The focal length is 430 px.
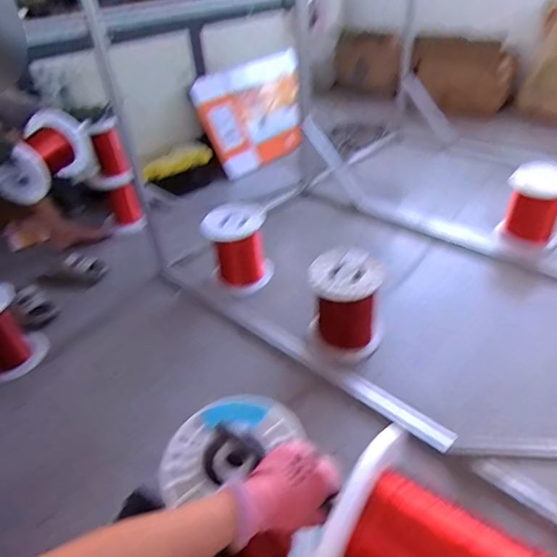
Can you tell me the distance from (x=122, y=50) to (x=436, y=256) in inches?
52.43

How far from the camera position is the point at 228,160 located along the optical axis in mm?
2075

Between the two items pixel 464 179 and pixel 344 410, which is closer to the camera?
pixel 344 410

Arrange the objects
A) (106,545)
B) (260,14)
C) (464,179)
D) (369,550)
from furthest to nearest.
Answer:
(260,14), (464,179), (369,550), (106,545)

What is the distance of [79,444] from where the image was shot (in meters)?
1.096

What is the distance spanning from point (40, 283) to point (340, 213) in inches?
46.02

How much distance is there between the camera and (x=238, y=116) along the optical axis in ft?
7.411

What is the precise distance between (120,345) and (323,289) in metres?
0.669

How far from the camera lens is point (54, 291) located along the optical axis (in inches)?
62.65

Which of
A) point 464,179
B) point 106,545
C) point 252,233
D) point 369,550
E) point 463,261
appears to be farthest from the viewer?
point 464,179

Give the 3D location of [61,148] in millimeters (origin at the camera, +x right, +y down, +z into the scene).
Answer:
(-717, -429, 1431)

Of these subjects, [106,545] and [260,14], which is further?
[260,14]

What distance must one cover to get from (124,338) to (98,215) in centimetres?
83.2

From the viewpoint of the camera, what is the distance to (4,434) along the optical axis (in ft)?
3.670

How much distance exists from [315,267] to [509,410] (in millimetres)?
600

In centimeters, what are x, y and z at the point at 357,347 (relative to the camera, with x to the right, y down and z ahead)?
(22.9, 19.7, 125.0)

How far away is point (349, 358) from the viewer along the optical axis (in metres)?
1.162

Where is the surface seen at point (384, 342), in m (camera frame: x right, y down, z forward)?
(0.300, 0.183, 1.234)

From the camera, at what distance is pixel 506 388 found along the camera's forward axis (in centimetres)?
112.6

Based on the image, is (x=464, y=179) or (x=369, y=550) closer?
(x=369, y=550)

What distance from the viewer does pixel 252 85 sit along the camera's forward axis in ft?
7.289

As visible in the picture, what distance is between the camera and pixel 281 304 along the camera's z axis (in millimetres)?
1830

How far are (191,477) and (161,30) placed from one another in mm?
1895
